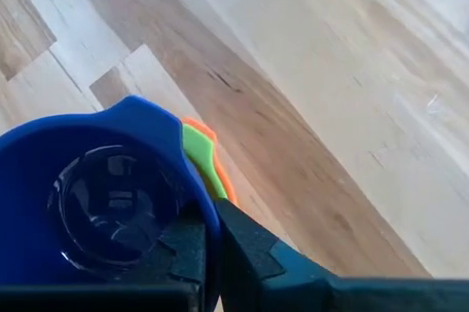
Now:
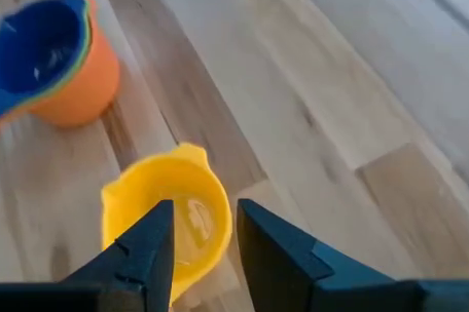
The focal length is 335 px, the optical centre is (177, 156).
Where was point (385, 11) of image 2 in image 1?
out of view
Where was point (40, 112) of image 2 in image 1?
out of view
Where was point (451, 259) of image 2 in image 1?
out of view
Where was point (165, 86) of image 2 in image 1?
[299, 214]
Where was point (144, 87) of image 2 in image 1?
[267, 216]
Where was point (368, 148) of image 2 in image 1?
out of view
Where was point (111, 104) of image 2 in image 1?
hidden
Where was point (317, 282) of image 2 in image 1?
on the gripper
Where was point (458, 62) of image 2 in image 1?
out of view
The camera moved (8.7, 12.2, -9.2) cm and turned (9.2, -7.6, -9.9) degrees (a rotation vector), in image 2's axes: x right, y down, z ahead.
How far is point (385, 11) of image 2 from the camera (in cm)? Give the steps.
Match in image 1: out of view, so can't triangulate
Depth by eye ≈ 21.8 cm
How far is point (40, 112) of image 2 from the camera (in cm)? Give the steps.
Match in image 1: out of view, so can't triangulate
Depth by eye ≈ 22.3 cm
